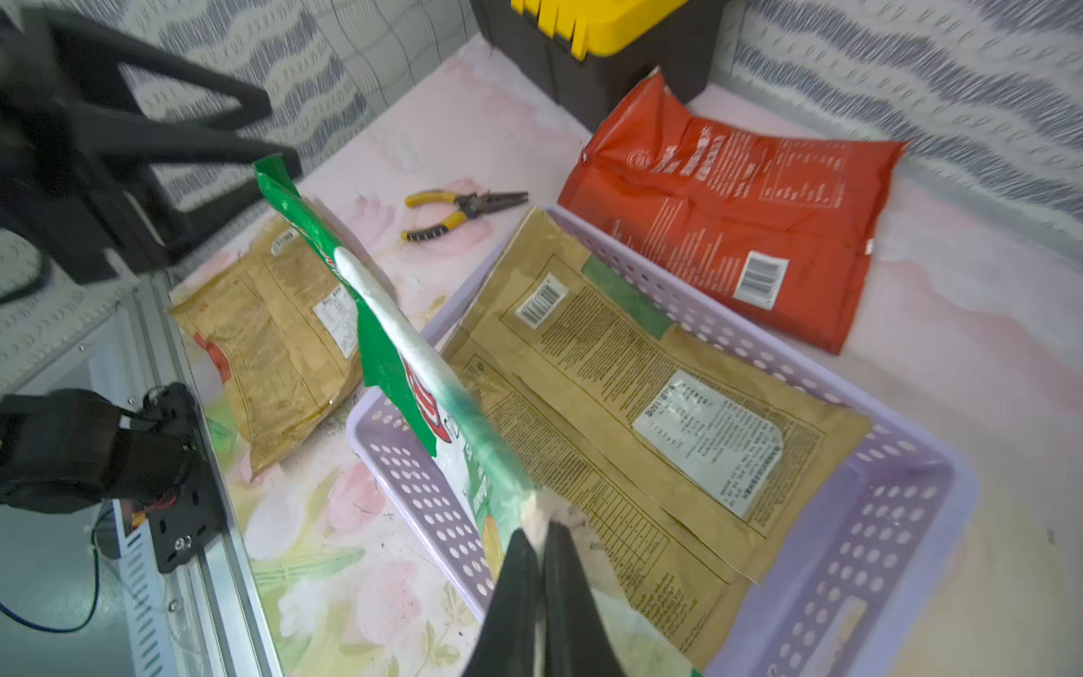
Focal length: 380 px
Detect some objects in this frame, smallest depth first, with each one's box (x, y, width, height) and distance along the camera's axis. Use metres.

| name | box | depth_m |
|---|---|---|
| lavender plastic basket | [347, 206, 631, 471] | 0.232 |
| brown paper bag | [445, 210, 426, 372] | 0.261 |
| black and yellow toolbox | [471, 0, 254, 131] | 0.334 |
| red plastic bag | [559, 73, 346, 280] | 0.349 |
| brown paper bag | [171, 217, 191, 257] | 0.435 |
| yellow and black pliers | [402, 190, 126, 52] | 0.458 |

